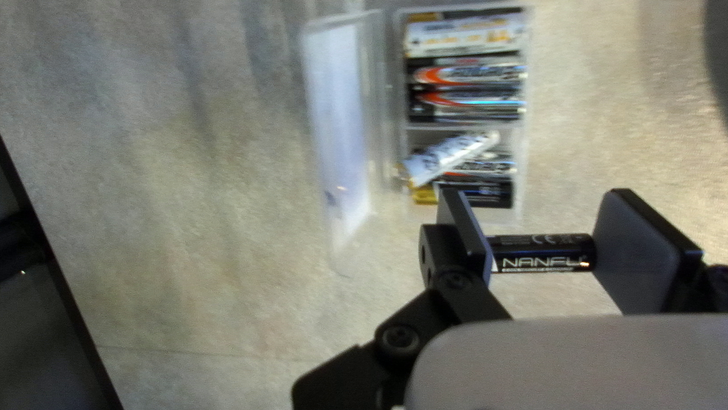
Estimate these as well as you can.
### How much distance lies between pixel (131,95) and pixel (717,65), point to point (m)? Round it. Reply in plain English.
The distance of pixel (131,95) from pixel (717,65) is about 0.29 metres.

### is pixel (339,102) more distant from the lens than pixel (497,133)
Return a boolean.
False

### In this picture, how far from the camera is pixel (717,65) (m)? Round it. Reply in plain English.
The distance from the camera to pixel (717,65) is 0.20 metres.

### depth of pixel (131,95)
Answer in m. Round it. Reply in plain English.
Pixel (131,95) is at a depth of 0.27 metres.

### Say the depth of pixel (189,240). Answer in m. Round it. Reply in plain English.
The estimated depth of pixel (189,240) from the camera is 0.30 metres.

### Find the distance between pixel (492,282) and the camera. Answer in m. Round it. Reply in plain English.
The distance between the camera and pixel (492,282) comes out to 0.26 metres.

